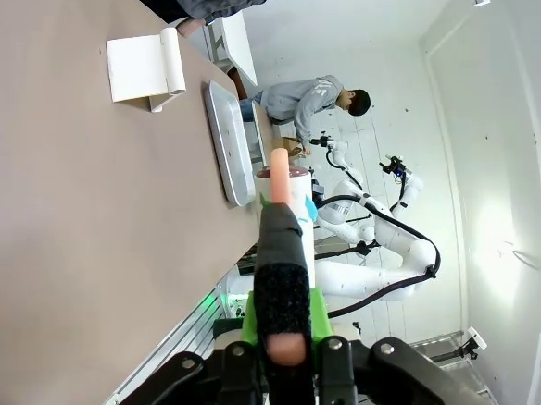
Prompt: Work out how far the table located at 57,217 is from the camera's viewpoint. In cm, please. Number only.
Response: 30

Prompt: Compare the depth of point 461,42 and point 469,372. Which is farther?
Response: point 469,372

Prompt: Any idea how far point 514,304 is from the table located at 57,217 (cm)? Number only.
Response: 337

